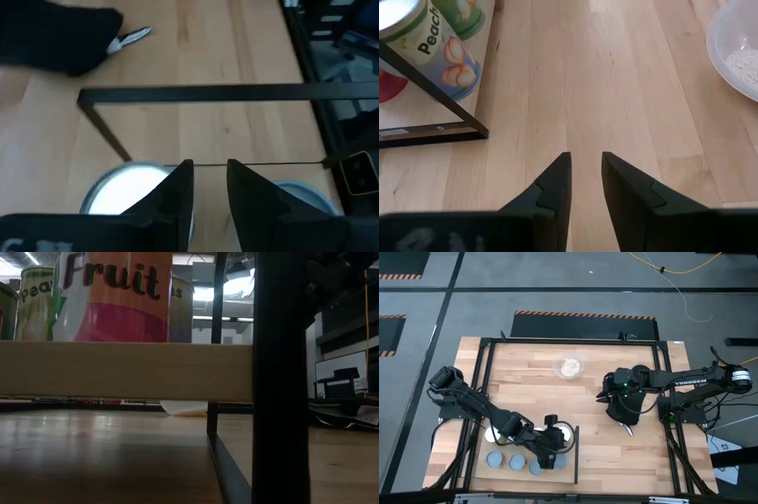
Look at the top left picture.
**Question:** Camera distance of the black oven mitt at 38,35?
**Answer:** 36.7 centimeters

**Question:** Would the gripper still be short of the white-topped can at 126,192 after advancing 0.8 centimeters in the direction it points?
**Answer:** yes

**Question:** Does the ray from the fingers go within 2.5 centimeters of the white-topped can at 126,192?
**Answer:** no

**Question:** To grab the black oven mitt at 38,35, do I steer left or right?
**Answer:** left

